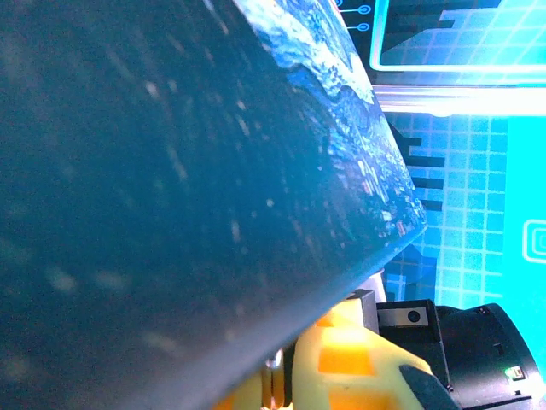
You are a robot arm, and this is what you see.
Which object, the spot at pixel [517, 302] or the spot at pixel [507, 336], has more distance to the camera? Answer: spot at pixel [517, 302]
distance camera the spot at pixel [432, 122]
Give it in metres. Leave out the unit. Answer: 0.66
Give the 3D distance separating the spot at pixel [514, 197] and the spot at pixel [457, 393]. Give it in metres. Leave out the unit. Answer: 0.54
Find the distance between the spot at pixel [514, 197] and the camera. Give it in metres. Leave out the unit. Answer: 0.61
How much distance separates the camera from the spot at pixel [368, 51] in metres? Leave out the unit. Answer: 0.57
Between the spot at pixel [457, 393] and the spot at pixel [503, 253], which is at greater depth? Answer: spot at pixel [503, 253]
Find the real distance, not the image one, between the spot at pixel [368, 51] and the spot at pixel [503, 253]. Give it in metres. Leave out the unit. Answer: 0.43
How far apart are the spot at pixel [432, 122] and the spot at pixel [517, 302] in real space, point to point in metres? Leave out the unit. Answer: 0.36
